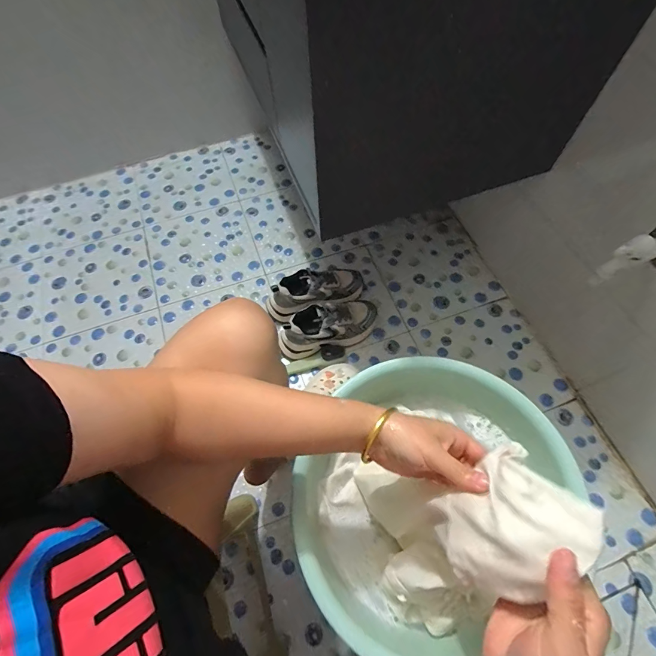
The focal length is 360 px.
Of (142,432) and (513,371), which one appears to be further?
(513,371)

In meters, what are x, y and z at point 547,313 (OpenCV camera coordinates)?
(0.540, -0.036, 0.891)

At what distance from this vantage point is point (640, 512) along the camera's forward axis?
2.437ft

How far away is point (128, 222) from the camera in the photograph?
3.637 feet

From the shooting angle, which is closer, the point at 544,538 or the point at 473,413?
the point at 544,538

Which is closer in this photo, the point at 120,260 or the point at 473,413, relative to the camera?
the point at 473,413

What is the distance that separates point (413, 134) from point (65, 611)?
2.114 ft

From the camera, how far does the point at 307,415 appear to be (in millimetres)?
327

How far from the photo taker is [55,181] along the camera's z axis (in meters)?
1.109

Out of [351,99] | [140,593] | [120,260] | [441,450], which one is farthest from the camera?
[120,260]

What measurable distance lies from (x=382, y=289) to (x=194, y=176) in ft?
2.430

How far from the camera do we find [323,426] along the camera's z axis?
328 mm

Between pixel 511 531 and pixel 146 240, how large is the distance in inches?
44.42

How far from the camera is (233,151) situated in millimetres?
1263

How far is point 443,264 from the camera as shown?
102.2 cm

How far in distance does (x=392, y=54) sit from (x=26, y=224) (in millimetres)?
1151

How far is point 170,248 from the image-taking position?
3.481 ft

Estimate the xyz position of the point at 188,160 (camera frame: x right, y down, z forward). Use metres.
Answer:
(-0.474, -0.572, 1.237)

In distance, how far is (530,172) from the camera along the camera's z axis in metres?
0.708

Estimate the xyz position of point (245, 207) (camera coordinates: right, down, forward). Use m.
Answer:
(-0.257, -0.375, 1.135)

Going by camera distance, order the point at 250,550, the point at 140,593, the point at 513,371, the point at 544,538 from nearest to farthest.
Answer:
the point at 140,593 < the point at 544,538 < the point at 250,550 < the point at 513,371

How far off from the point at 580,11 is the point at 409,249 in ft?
1.987

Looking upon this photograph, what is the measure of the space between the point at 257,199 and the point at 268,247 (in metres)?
0.217
